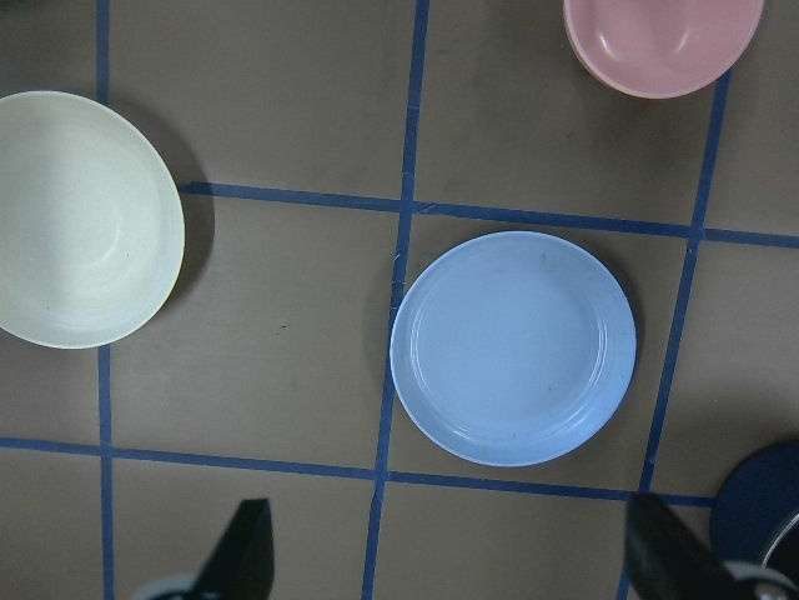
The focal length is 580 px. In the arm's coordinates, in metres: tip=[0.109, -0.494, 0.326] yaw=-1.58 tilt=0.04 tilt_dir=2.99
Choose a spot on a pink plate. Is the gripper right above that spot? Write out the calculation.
Pink plate: at (653, 49)
Where the gripper would land: (419, 312)
Offset right in the picture ~ 0.180 m
Offset up in the picture ~ 0.200 m
Picture right, in the arm's axes = (cos(yaw), sin(yaw)) = (cos(-1.58), sin(-1.58)) = (-0.009, -1.000)
Picture up, in the arm's axes = (-sin(yaw), cos(yaw)) = (1.000, -0.009)
Move = offset right * picture right + offset up * picture up = 0.180 * (-0.009, -1.000) + 0.200 * (1.000, -0.009) = (0.198, -0.182) m
Goal = tip + move = (0.109, -0.494) + (0.198, -0.182) = (0.307, -0.676) m
Distance to move = sqrt(0.198**2 + (-0.182)**2) = 0.269 m
Lined up (within 0.02 m)? 0.269 >= 0.02, so no
